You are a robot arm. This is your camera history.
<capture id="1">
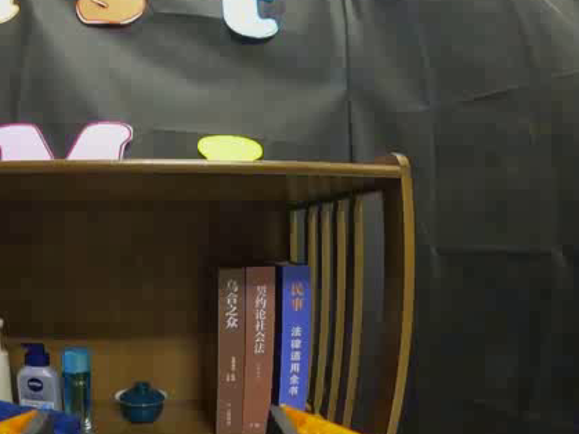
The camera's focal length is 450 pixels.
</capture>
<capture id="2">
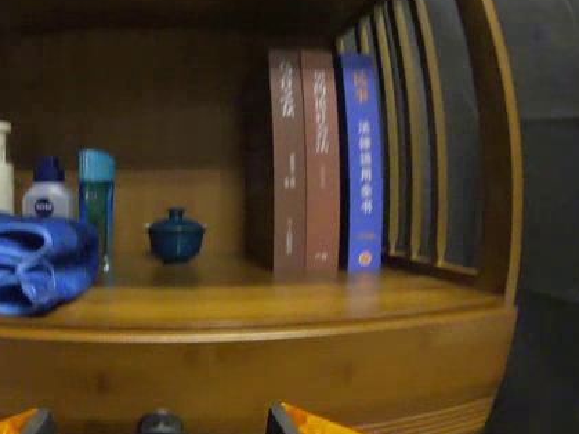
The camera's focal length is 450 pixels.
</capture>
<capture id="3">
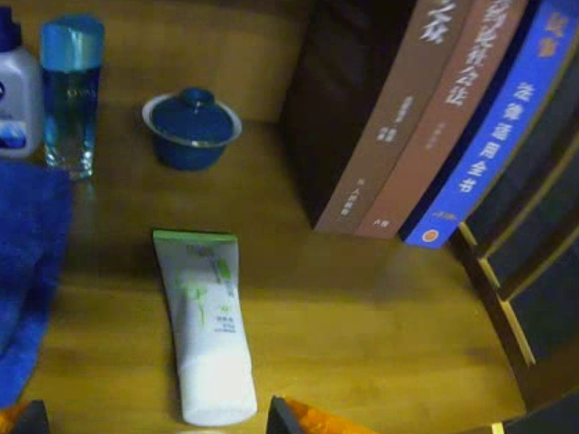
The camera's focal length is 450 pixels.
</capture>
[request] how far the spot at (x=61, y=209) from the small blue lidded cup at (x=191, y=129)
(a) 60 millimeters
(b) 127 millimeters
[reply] b
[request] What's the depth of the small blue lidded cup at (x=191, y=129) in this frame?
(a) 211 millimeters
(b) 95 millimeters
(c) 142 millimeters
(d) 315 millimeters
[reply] d
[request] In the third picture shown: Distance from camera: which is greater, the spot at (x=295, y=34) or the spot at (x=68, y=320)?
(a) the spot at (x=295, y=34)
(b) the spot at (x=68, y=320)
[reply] a
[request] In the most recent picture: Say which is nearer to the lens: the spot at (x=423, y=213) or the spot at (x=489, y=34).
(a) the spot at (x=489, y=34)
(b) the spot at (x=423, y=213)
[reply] a
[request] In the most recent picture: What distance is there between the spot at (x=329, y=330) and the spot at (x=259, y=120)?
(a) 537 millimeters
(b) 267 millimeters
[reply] b
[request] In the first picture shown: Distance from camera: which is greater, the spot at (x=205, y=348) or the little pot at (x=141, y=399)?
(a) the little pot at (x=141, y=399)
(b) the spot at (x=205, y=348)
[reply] b
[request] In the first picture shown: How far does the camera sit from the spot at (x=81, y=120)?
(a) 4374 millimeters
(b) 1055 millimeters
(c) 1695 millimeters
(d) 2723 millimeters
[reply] b
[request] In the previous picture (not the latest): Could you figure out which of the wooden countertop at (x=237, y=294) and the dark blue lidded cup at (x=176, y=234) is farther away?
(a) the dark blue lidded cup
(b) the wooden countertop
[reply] a
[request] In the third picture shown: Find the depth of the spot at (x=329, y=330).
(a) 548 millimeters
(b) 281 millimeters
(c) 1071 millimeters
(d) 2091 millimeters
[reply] b
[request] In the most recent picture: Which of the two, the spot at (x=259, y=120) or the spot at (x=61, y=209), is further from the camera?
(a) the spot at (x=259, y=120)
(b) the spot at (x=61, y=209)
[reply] a
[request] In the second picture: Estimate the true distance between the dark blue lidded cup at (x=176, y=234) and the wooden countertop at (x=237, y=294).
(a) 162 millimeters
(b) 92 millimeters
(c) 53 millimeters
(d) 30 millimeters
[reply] a
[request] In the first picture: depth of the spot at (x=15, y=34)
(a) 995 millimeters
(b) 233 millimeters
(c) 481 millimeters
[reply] a
